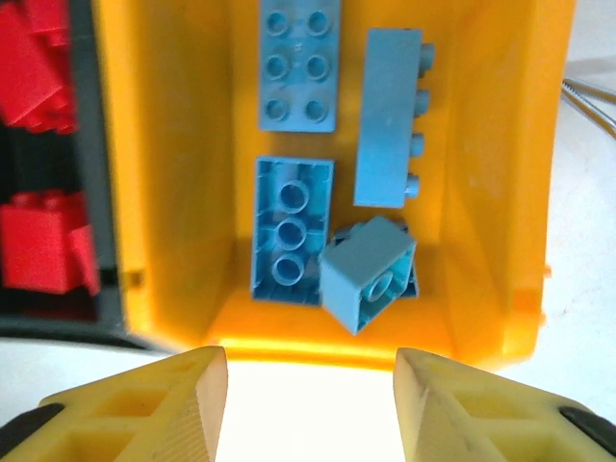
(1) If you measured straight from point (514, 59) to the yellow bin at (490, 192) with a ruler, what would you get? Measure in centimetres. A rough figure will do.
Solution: 4cm
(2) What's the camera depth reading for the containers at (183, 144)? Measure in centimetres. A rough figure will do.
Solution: 13cm
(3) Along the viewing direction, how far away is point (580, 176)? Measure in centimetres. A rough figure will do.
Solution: 16cm
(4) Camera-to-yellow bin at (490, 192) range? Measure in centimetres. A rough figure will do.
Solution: 12cm
